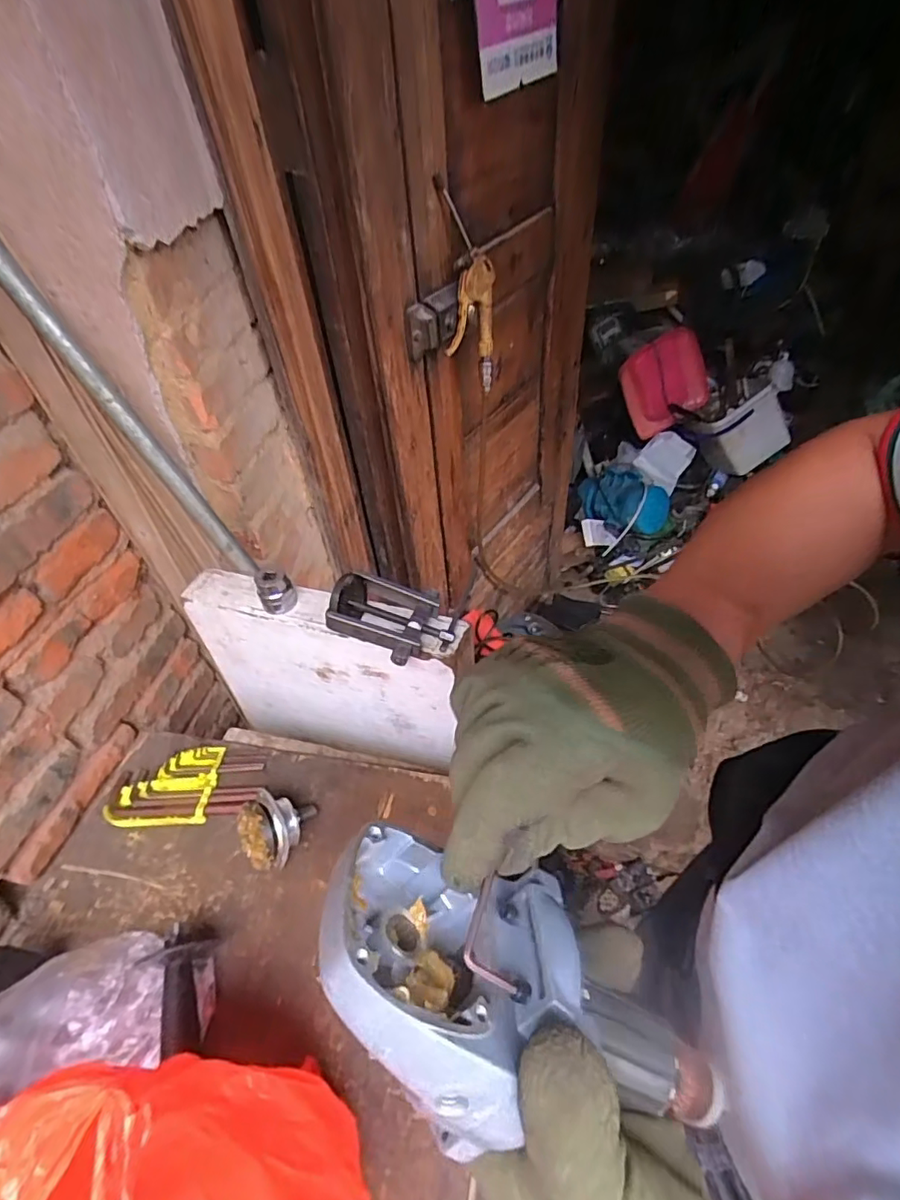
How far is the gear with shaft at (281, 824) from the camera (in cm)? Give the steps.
Edge pixels: (289, 798), (250, 864)
Actual size across the view ≈ 7.6 cm
Size in the image = √((289 - 250)² + (864 - 798)²) = 77 px
Focal length ≈ 560 px
Depth = focal length · actual size / size in the image = 560 · 7.6 / 77 = 55.3 cm
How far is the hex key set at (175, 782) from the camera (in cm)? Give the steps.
Edge pixels: (108, 799), (267, 789)
Actual size across the view ≈ 17.9 cm
Size in the image = √((267 - 108)² + (799 - 789)²) = 159 px
Depth = focal length · actual size / size in the image = 560 · 17.9 / 159 = 63.0 cm
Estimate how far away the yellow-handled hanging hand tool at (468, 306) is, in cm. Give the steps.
Edge pixels: (484, 254), (483, 391)
Actual size across the view ≈ 19.6 cm
Size in the image = √((484 - 483)² + (391 - 254)²) = 137 px
Depth = focal length · actual size / size in the image = 560 · 19.6 / 137 = 80.1 cm
